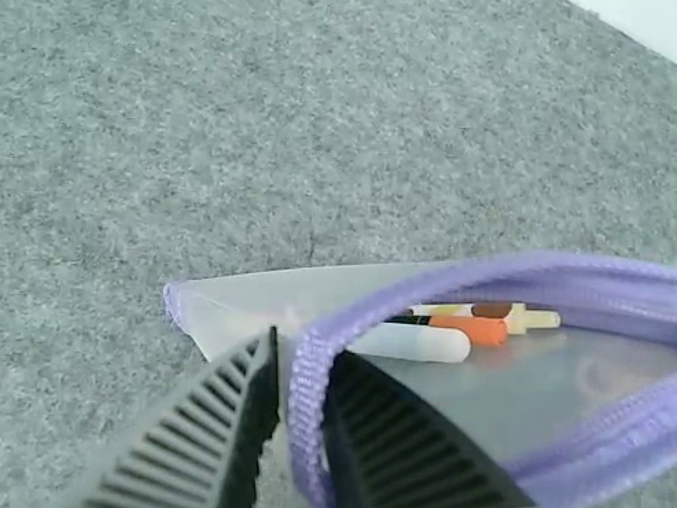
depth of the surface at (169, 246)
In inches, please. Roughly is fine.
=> 12 in
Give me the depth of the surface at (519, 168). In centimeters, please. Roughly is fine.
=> 37 cm
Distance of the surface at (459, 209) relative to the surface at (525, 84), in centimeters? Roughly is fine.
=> 11 cm
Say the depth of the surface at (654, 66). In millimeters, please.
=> 434 mm
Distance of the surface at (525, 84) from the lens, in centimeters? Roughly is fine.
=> 40 cm
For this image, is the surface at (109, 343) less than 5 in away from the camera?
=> no
